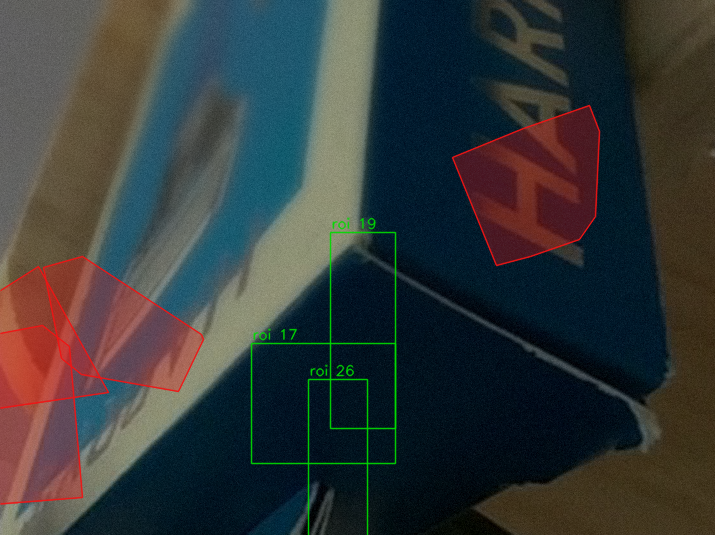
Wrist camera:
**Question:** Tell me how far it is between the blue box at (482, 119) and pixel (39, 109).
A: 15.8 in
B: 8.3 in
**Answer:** A

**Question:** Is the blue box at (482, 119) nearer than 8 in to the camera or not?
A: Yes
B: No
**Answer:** A

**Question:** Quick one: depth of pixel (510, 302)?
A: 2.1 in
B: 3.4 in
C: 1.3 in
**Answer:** B

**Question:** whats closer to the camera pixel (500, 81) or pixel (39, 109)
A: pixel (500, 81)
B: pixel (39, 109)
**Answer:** A

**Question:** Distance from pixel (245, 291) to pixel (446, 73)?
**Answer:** 1.1 in

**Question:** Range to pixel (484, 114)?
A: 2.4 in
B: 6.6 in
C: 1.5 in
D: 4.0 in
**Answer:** D

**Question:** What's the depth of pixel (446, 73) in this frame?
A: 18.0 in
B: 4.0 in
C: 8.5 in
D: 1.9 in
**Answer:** B

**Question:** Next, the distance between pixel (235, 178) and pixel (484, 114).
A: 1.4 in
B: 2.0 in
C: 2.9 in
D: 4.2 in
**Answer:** A

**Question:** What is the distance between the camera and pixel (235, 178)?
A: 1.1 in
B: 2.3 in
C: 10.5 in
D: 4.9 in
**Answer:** D

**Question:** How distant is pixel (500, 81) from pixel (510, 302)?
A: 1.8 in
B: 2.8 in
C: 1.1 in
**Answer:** C

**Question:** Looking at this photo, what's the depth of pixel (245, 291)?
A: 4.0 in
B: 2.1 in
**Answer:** A

